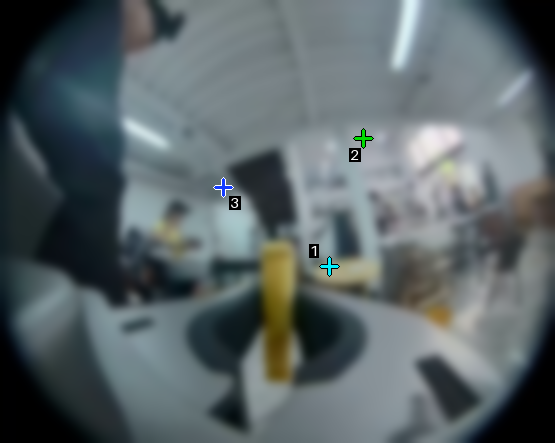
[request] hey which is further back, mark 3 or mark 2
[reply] mark 2
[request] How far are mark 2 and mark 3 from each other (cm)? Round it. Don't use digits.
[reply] five hundred ninety-nine centimetres
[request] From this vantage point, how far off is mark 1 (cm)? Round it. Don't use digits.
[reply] one hundred sixteen centimetres
